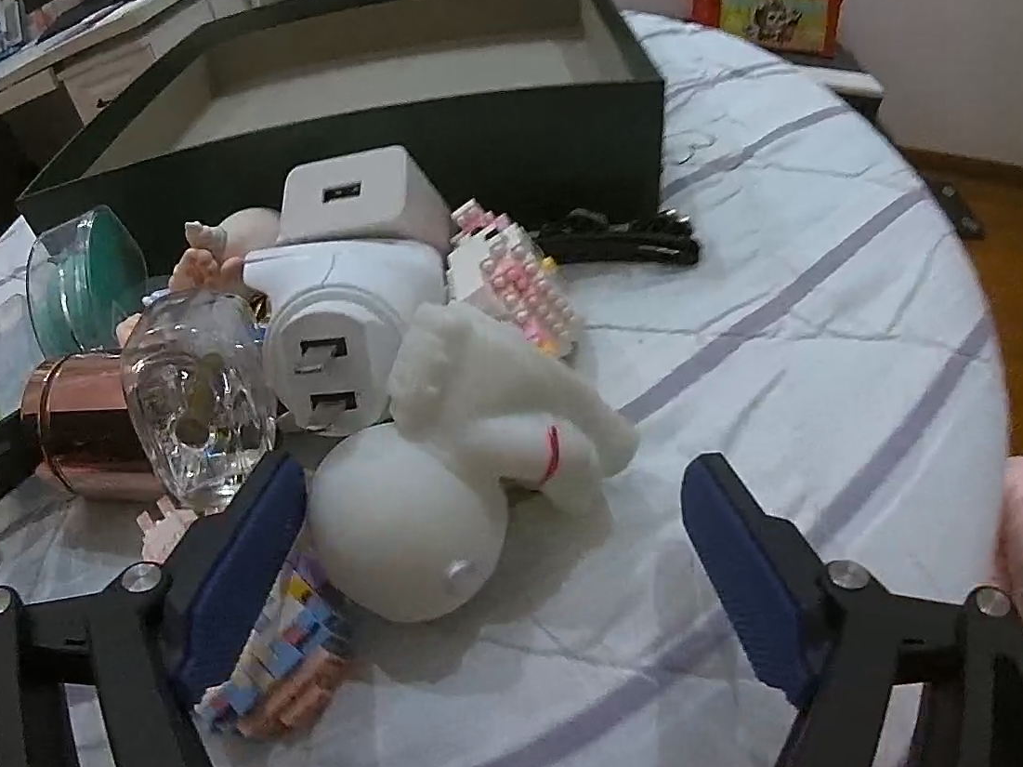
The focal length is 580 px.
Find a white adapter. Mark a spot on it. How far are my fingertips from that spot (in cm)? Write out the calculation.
Where the fingertips would meet: pixel (495, 470), depth ≈ 12.9 cm
White adapter: pixel (373, 192), depth ≈ 15.5 cm
Forward = object depth - fingertip depth = 15.5 - 12.9 = 2.6 cm
Right of the fingertips ≈ -3.3 cm
Down from the fingertips ≈ -7.0 cm
Straight-line distance = sqrt(forward^2 + right^2 + down^2) = sqrt(2.6^2 + (-3.3)^2 + (-7.0)^2) = 8.2 cm
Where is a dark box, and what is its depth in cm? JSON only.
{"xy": [266, 79], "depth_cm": 38.0}
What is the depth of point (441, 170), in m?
0.20
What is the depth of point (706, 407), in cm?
14.8
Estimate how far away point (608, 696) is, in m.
0.10
